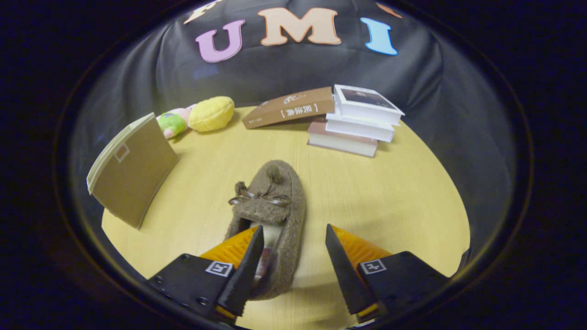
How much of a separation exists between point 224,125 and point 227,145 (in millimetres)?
118

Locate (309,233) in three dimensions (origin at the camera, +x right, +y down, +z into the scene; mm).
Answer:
(19, 108, 207)

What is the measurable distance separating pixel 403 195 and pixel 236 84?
811 mm

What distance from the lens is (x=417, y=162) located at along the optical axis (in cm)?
29.6

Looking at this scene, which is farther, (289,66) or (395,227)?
(289,66)

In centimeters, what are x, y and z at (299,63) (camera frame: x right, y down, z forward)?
(1.0, -53.9, 50.0)

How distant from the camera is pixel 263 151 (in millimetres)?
347

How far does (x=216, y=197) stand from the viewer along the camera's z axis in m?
0.26

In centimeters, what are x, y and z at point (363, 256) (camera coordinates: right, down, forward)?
(4.7, 7.0, 8.3)

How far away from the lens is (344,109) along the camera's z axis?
318mm

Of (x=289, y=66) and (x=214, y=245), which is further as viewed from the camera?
(x=289, y=66)

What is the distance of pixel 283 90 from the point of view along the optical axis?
614mm

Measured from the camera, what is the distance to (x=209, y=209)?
239 millimetres

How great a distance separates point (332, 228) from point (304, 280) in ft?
0.35

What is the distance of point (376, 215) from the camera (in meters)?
0.22

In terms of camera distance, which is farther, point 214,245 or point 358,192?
point 358,192

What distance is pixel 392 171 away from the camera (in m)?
0.28

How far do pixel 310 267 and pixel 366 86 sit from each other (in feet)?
2.56

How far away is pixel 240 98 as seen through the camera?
2.095 feet

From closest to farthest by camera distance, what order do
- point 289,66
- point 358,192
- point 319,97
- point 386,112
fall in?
point 358,192 < point 386,112 < point 319,97 < point 289,66

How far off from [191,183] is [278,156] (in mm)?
218

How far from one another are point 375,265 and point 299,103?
388mm

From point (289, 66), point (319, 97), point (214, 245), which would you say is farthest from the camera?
point (289, 66)
